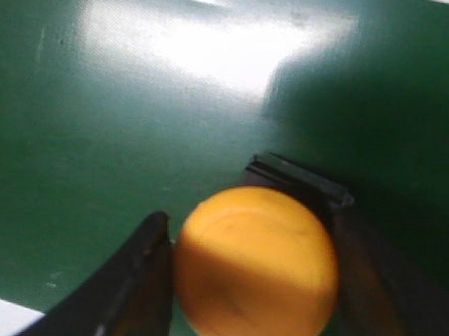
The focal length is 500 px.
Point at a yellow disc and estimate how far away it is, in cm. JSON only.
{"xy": [256, 266], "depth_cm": 10.3}
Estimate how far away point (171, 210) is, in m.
0.192
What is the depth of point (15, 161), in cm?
20.1
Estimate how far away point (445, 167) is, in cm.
17.7
